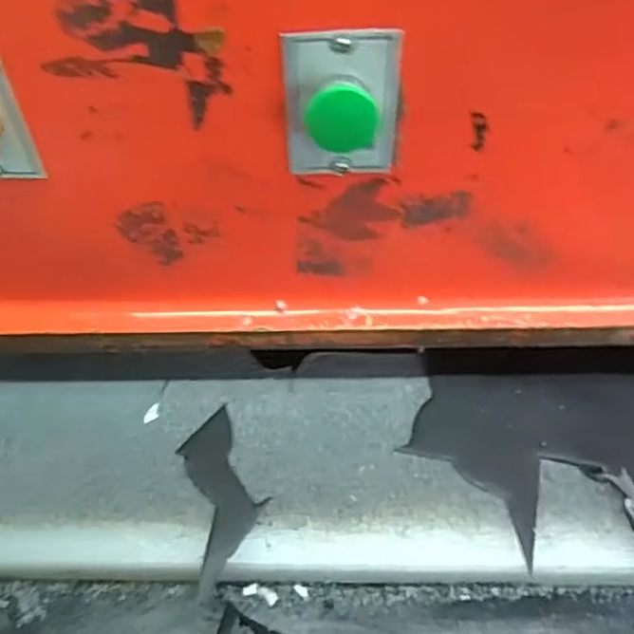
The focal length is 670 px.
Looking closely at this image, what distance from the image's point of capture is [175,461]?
1.651 feet

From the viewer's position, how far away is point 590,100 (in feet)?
1.231

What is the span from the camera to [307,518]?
0.473m

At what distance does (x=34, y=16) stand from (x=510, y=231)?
30.9cm

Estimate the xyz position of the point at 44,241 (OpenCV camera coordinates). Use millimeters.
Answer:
(-207, -57, 509)

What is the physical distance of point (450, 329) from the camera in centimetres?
49.7

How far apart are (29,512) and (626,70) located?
0.479 metres

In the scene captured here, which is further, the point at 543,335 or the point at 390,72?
the point at 543,335

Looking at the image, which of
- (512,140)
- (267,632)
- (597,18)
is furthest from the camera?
(267,632)

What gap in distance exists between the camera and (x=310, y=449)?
1.657 feet

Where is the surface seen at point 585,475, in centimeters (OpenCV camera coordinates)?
(19.7, 11.6, 49.1)

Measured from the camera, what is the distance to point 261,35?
347mm

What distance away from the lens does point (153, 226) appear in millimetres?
447

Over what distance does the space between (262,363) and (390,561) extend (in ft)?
0.614

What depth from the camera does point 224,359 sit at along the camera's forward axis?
1.825 feet

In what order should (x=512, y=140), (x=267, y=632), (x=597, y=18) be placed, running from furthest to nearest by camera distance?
(x=267, y=632) → (x=512, y=140) → (x=597, y=18)

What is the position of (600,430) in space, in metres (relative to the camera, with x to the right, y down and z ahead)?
(0.217, 0.087, 0.513)

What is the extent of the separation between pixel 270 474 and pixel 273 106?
26.2cm

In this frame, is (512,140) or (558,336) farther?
(558,336)

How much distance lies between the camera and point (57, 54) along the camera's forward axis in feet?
1.159

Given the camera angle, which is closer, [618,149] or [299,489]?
[618,149]

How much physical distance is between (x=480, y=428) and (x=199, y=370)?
229 millimetres

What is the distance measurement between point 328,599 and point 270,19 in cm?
37.5
